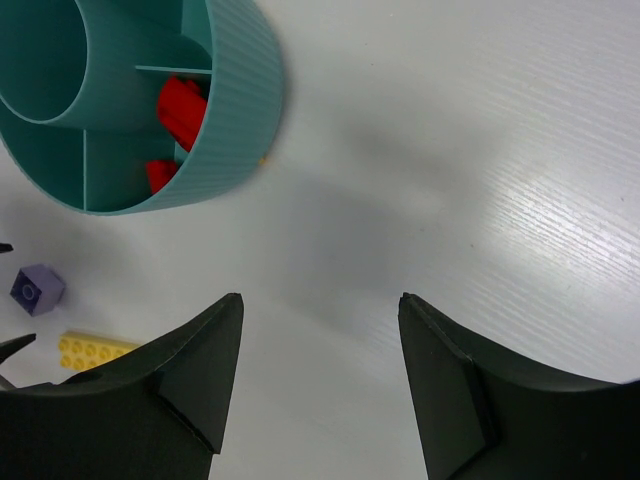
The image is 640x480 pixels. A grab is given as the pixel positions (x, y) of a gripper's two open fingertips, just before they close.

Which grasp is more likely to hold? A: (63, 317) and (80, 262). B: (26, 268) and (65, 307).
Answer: B

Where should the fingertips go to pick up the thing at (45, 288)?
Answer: [[37, 255], [62, 316]]

